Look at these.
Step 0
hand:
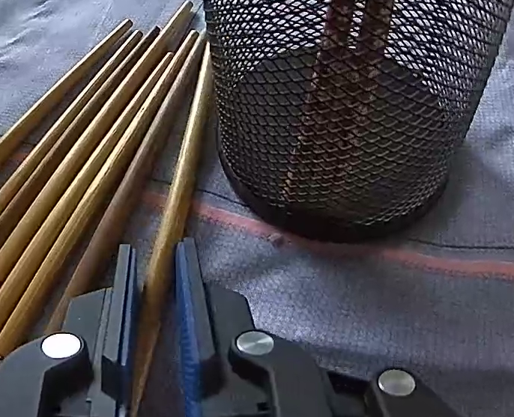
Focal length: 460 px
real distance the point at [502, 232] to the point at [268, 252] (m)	0.08
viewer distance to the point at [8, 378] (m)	0.07
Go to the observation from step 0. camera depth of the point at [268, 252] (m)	0.13
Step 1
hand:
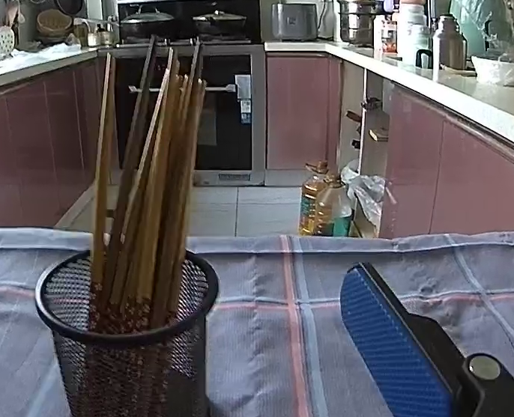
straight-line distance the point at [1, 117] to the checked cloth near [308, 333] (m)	1.42
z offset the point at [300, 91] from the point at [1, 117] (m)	1.05
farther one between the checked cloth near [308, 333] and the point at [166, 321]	checked cloth near [308, 333]
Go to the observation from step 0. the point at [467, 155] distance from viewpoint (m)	0.15
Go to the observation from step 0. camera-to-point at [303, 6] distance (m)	0.08
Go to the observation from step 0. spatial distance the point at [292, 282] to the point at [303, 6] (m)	0.08
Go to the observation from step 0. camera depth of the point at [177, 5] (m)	0.20
